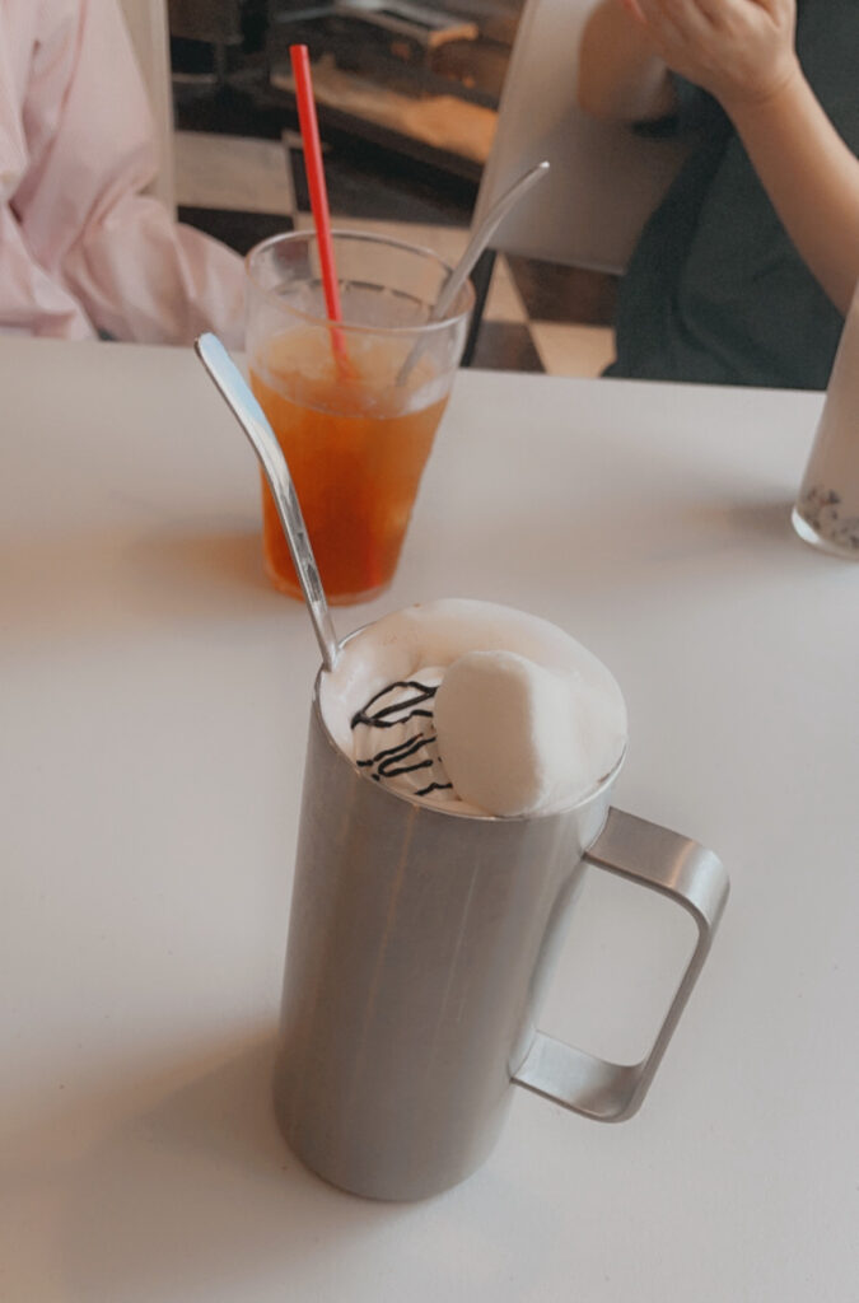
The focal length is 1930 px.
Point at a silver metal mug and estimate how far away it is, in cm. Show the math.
Position in the image: (447, 972)
Edge pixels: (307, 1163), (615, 773)
Apparent span = √((615 - 307)² + (1163 - 773)²) = 497 px
Actual span ≈ 14.3 cm
Depth = focal length × actual span / apparent span = 1930 × 14.3 / 497 = 55.5 cm
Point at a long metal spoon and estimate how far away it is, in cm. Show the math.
Position in the image: (278, 485)
Edge pixels: (210, 334), (335, 662)
Apparent span = √((335 - 210)² + (662 - 334)²) = 351 px
Actual span ≈ 10.2 cm
Depth = focal length × actual span / apparent span = 1930 × 10.2 / 351 = 56.1 cm
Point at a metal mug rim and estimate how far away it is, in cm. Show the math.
Position in the image: (437, 808)
Edge pixels: (312, 709), (580, 808)
Apparent span = √((580 - 312)² + (808 - 709)²) = 286 px
Actual span ≈ 7.8 cm
Depth = focal length × actual span / apparent span = 1930 × 7.8 / 286 = 52.6 cm
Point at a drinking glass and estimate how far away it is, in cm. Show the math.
Position in the image: (351, 395)
Edge pixels: (345, 603), (354, 233)
Apparent span = √((354 - 345)² + (603 - 233)²) = 370 px
Actual span ≈ 16.2 cm
Depth = focal length × actual span / apparent span = 1930 × 16.2 / 370 = 84.5 cm
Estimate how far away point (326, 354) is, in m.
0.82
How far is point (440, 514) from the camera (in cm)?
95.6
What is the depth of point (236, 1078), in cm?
63.2
